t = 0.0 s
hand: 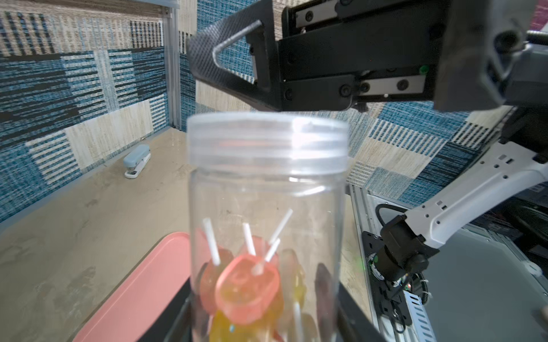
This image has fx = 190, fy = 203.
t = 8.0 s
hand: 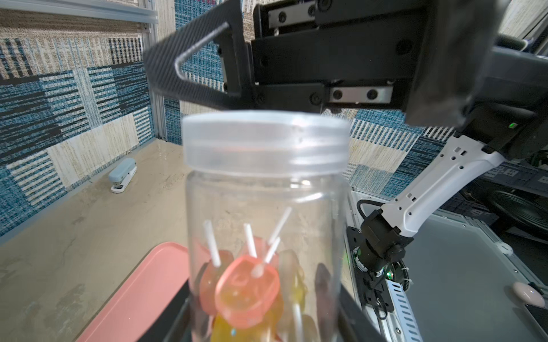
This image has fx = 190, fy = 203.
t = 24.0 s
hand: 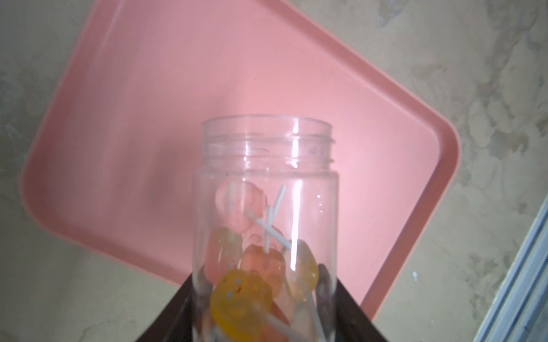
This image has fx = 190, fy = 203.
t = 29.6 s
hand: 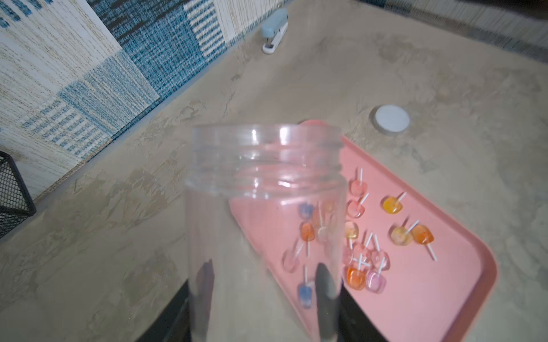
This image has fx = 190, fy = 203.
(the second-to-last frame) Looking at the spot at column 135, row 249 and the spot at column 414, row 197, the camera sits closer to the spot at column 135, row 249.
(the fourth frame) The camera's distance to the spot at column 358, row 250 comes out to 248 millimeters.
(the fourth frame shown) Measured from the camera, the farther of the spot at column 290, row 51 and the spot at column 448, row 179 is the spot at column 290, row 51.
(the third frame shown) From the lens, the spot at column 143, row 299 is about 164 millimeters away.
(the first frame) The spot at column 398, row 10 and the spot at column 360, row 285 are 471 millimeters apart.
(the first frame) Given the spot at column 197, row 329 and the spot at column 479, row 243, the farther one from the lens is the spot at column 479, row 243.
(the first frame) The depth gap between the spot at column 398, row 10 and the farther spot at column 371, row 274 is 336 millimeters.
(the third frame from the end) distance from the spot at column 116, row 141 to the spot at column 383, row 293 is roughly 824 millimeters
